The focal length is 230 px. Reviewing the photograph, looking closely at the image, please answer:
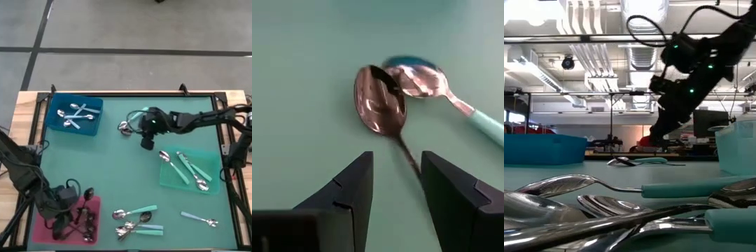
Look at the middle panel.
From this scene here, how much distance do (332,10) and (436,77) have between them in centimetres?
12.3

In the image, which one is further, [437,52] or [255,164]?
[437,52]

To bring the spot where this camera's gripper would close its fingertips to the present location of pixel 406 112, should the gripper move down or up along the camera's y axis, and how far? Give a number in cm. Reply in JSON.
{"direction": "up", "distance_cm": 2.8}

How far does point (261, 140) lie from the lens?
6.56 inches

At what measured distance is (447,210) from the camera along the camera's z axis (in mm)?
77

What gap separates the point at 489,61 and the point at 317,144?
0.177 m

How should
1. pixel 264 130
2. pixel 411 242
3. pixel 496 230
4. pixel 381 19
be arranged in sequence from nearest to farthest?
pixel 496 230 → pixel 411 242 → pixel 264 130 → pixel 381 19

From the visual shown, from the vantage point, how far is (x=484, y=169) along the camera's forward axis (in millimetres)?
175

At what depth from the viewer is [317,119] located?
0.581ft

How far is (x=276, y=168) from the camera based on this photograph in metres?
0.160

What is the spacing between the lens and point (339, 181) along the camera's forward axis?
0.242ft

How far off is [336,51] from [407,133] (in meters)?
0.097

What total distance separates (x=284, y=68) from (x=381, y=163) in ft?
0.370

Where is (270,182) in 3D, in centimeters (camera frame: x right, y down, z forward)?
(-7.3, 3.8, 15.6)

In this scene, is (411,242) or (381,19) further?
(381,19)

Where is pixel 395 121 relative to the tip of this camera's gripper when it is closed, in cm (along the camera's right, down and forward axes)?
(0.1, -2.2, 5.9)

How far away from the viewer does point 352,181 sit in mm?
74

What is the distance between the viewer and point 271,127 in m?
0.171

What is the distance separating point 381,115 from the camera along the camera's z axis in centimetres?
16.6

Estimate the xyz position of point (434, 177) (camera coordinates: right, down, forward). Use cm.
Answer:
(2.2, 2.0, 8.8)

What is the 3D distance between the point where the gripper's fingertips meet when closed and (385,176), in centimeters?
6.0

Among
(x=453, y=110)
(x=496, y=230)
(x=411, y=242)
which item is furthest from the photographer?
(x=453, y=110)

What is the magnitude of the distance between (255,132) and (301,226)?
0.513ft

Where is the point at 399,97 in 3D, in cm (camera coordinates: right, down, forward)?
(1.6, -2.2, 17.0)

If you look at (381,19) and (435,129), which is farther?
(381,19)

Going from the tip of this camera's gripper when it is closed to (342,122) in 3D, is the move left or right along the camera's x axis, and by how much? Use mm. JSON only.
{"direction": "left", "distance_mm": 40}

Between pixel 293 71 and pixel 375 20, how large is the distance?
94 mm
